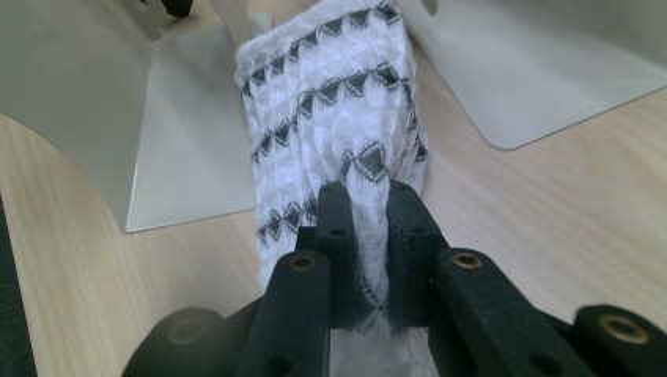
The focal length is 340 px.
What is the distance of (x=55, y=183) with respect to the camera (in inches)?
7.87

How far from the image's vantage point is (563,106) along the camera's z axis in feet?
0.51

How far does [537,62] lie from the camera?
6.65 inches

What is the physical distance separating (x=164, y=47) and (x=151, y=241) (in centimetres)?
13.9

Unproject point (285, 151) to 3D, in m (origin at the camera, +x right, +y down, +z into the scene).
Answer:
(-0.020, -0.015, 0.145)

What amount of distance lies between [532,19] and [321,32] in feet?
0.38

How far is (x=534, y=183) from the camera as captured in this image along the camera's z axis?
0.477 ft

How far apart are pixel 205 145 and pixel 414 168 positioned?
0.380 feet

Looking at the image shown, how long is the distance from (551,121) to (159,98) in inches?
8.54

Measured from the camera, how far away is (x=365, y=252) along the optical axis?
0.09 metres

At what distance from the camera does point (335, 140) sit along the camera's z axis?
0.12 meters

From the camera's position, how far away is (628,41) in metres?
0.16

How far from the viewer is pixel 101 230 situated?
0.18 meters

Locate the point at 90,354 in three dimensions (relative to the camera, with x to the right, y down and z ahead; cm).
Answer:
(-10.9, 7.5, 15.3)

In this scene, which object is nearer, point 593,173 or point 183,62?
point 593,173

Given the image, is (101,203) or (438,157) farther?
(101,203)

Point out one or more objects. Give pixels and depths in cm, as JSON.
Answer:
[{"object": "white cloth", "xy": [329, 118], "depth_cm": 12.4}]

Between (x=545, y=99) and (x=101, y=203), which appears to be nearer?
(x=545, y=99)
